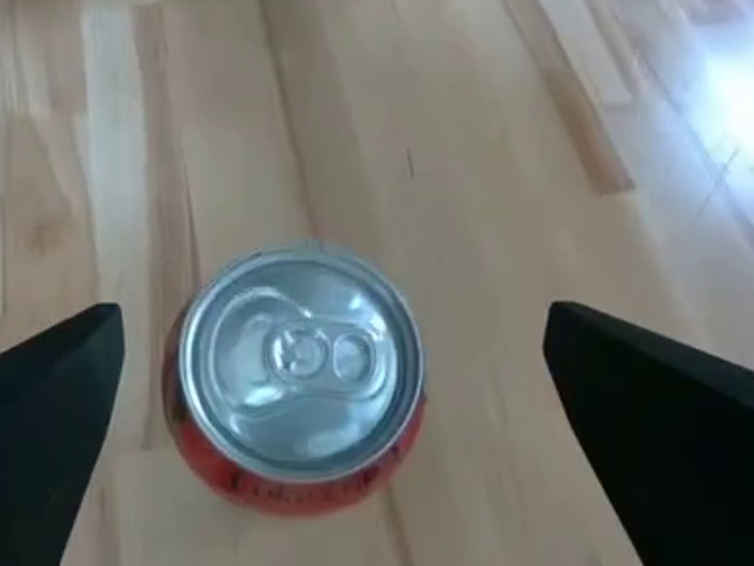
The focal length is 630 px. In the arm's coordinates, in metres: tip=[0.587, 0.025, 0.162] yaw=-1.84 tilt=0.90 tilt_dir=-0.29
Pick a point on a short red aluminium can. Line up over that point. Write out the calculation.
Short red aluminium can: at (301, 375)
Going straight down, the gripper lands at: (334, 388)
Gap right in the picture ≈ -0.008 m
Gap up in the picture ≈ 0.002 m
Picture right, in the arm's axes = (cos(yaw), sin(yaw)) = (cos(-1.84), sin(-1.84)) = (-0.266, -0.964)
Picture up, in the arm's axes = (-sin(yaw), cos(yaw)) = (0.964, -0.266)
Move = gap right * picture right + gap up * picture up = -0.008 * (-0.266, -0.964) + 0.002 * (0.964, -0.266) = (0.004, 0.007) m
Goal = tip + move = (0.587, 0.025) + (0.004, 0.007) = (0.591, 0.032) m
Length of the move = sqrt(0.004^2 + 0.007^2) = 0.008 m
Already lined up (within 0.02 m)? 0.008 < 0.02, so yes
